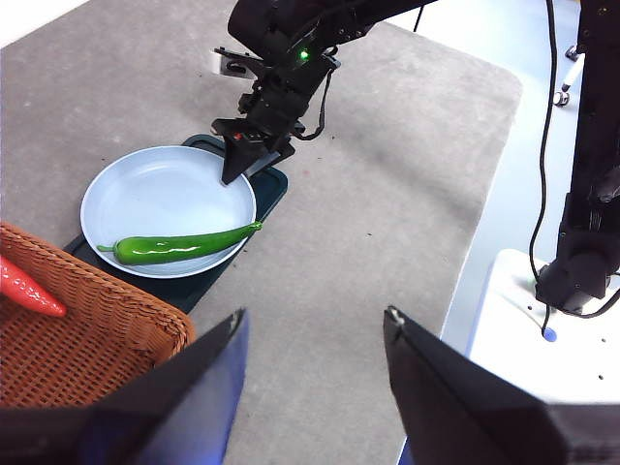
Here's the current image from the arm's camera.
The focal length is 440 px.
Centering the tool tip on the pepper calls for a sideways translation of 15.8 cm to the left.
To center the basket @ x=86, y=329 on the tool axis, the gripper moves 23.4 cm to the left and 17.8 cm down.
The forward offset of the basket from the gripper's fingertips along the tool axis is 27.2 cm.
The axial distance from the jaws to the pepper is 35.6 cm.
